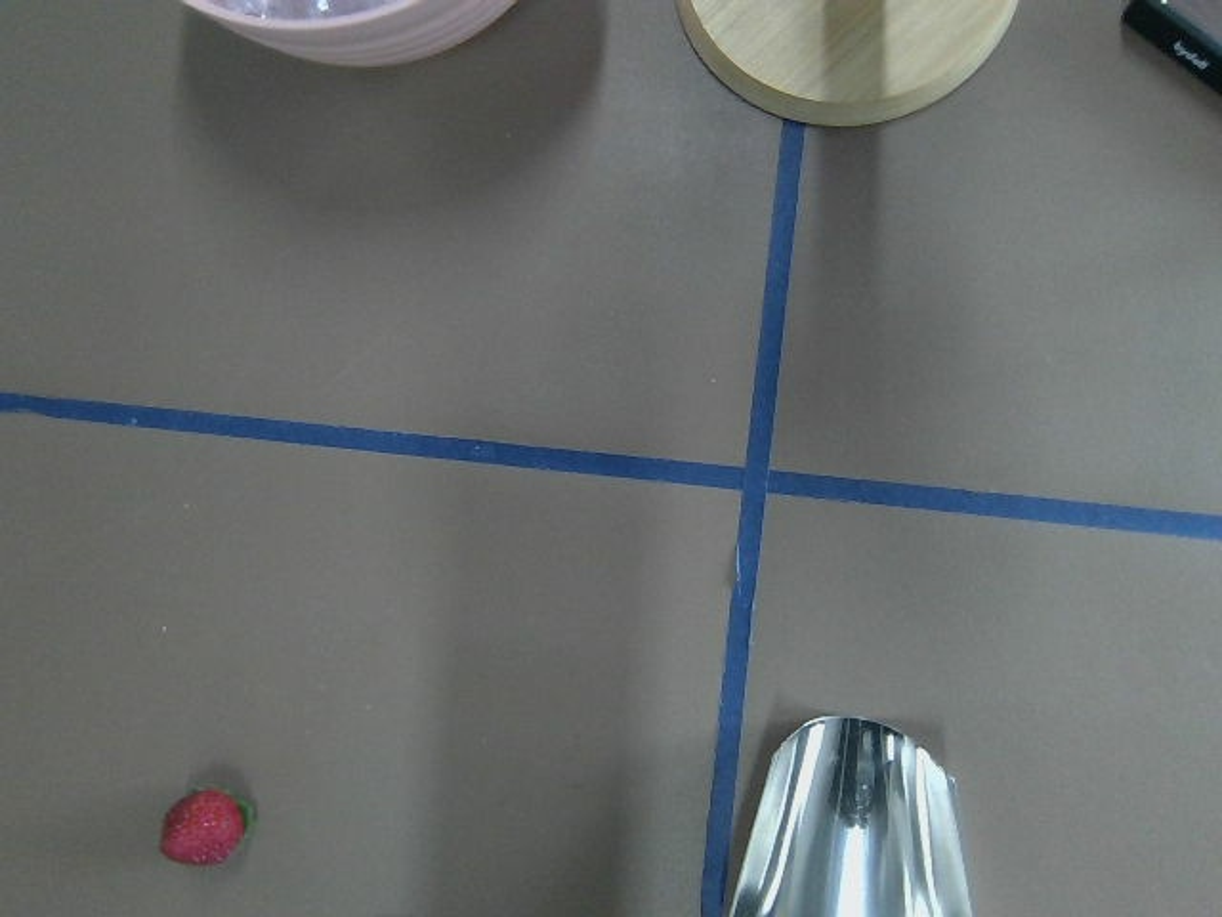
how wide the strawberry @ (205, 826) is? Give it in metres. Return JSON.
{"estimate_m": 0.033}
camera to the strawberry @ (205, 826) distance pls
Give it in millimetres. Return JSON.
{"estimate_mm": 369}
